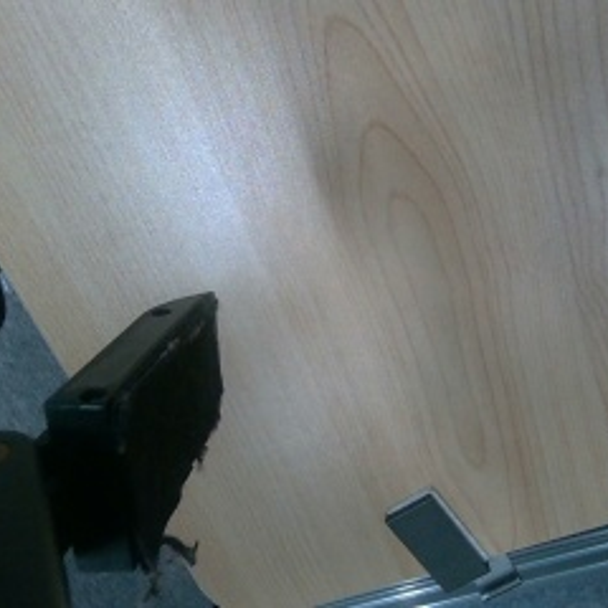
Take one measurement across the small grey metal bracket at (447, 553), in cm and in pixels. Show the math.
Physical span ≈ 2.3 cm
Edge pixels: (428, 573), (468, 533)
Apparent span = sqrt((468 - 428)^2 + (573 - 533)^2) = 57 px
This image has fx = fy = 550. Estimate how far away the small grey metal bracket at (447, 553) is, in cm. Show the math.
Distance = focal length * physical span / apparent span = 550 * 2.3 / 57 = 22.2 cm
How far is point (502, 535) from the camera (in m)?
0.212
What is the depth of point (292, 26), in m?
0.151
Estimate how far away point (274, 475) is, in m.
0.202
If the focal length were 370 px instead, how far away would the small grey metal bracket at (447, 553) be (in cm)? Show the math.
Distance = focal length * physical span / apparent span = 370 * 2.3 / 57 = 14.9 cm
